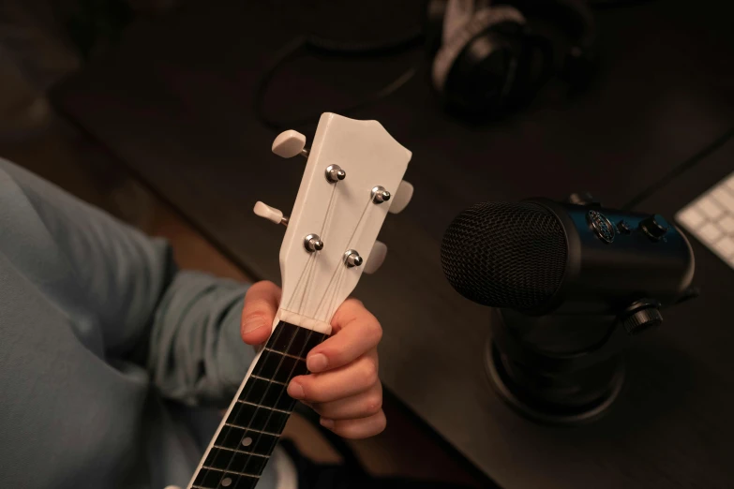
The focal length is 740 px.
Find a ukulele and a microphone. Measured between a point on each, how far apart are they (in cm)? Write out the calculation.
Ukulele: pixel (310, 278), depth ≈ 51.6 cm
Microphone: pixel (564, 257), depth ≈ 47.5 cm
Difference across the image ≈ 16.8 cm
Depth difference = 51.6 − 47.5 = 4.1 cm
Distance = √(difference across the image² + depth difference²) = √(16.8² + 4.1²) = 17.3 cm
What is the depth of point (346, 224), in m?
0.518
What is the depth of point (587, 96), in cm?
76.5
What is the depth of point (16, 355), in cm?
55.9
